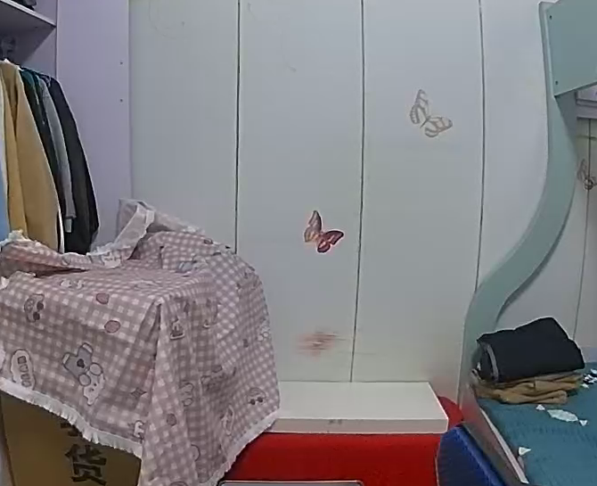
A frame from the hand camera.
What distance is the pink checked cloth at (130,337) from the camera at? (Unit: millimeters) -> 1024 millimeters
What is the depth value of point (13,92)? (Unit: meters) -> 1.288 meters
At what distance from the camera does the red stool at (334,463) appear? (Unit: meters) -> 1.482 meters
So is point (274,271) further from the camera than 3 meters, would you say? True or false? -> False
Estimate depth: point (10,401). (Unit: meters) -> 1.109 meters
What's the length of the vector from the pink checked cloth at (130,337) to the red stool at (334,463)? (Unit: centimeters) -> 77.1 centimeters
